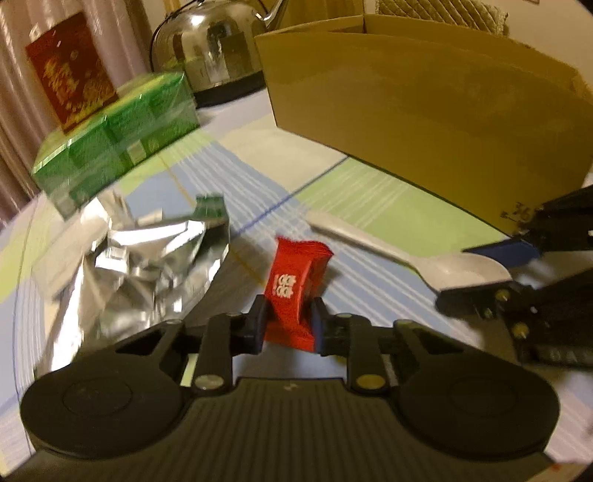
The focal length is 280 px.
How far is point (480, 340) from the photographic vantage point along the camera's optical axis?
133 millimetres

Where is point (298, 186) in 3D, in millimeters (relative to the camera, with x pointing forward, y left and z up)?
(259, -7, 48)

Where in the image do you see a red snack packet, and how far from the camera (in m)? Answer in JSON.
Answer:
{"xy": [297, 286], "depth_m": 0.145}

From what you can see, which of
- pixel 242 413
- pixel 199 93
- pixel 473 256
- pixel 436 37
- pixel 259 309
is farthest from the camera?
pixel 199 93

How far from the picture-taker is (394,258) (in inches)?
7.39

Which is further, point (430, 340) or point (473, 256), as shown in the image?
point (473, 256)

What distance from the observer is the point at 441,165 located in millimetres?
194

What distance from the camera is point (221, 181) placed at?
0.28 metres

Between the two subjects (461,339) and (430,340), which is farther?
(461,339)

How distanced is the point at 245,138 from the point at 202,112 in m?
0.17

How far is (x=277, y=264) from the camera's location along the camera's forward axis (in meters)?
0.16

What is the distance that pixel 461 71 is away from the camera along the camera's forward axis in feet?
0.42

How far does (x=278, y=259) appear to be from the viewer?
0.520ft

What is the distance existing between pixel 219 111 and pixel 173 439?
0.48 metres

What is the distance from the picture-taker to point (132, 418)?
4.3cm

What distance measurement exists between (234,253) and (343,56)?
188 mm

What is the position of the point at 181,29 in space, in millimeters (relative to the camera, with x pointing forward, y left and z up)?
(363, 197, 372)

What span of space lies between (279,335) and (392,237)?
0.381 feet
